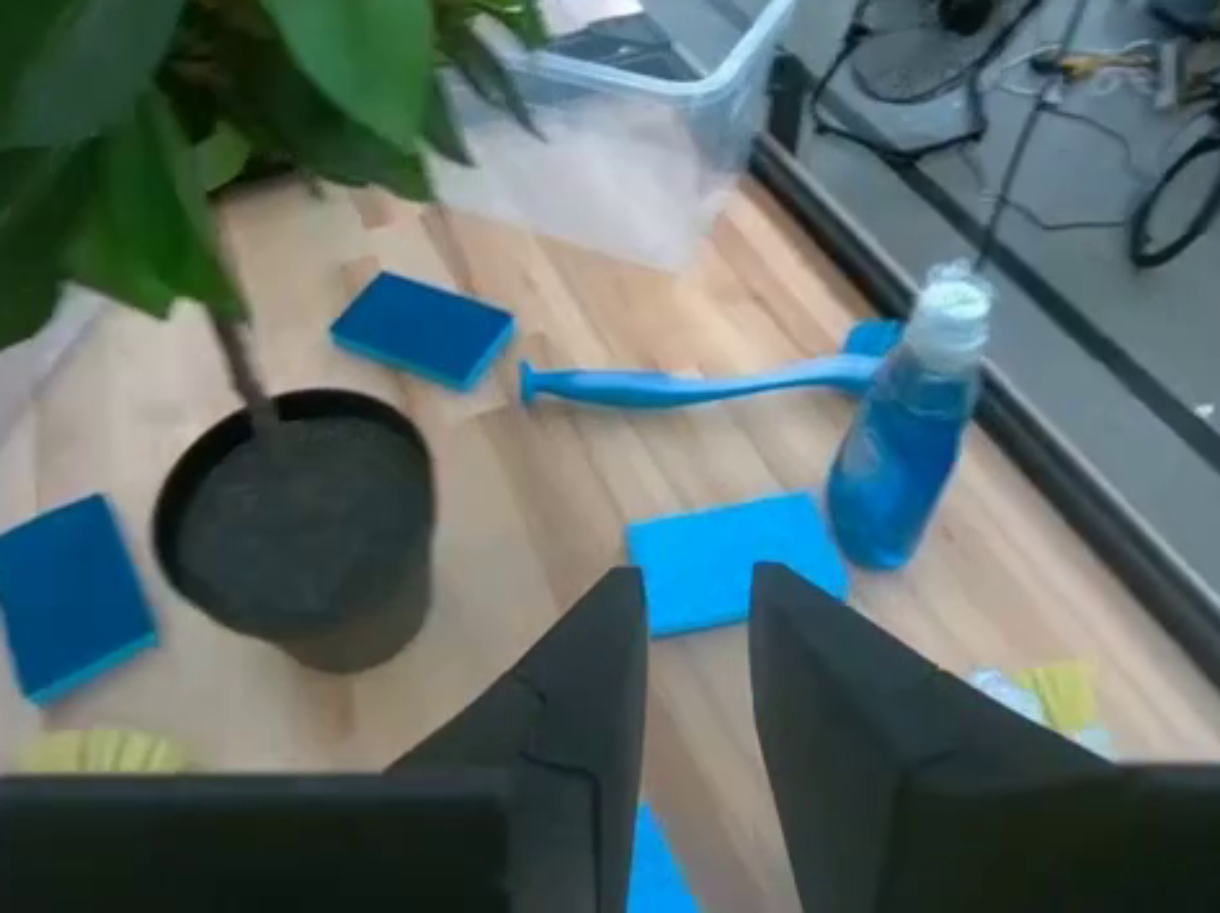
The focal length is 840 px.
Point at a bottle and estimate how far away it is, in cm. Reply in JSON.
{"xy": [901, 447], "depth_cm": 37.6}
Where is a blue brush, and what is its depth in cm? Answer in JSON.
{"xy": [610, 388], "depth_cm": 49.7}
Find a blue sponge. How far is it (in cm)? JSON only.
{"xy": [76, 617], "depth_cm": 41.9}
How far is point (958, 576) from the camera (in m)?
0.442
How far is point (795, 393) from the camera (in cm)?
52.0
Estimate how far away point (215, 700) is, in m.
0.405
